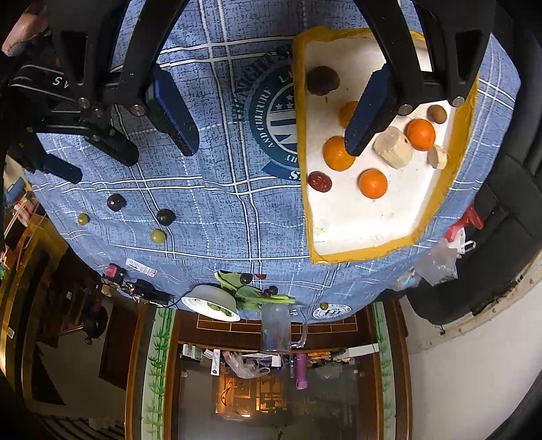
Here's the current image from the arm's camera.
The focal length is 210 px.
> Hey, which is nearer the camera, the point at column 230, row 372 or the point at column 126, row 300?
the point at column 230, row 372
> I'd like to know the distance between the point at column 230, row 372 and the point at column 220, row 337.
10.7 inches
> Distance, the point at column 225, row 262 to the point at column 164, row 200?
5.7 inches
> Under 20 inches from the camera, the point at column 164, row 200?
yes
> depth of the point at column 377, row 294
20.8 inches
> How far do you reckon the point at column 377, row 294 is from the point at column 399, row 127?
19.7 inches
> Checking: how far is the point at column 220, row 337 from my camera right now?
40.0 inches
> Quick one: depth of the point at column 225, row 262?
13.7 inches
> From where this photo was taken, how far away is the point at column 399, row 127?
7.1 inches
